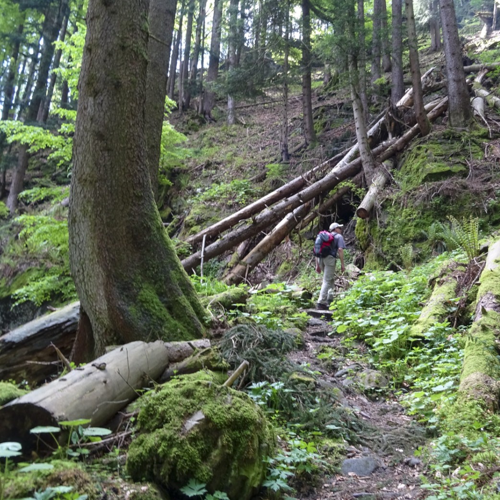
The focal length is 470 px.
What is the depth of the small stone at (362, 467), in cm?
408.6
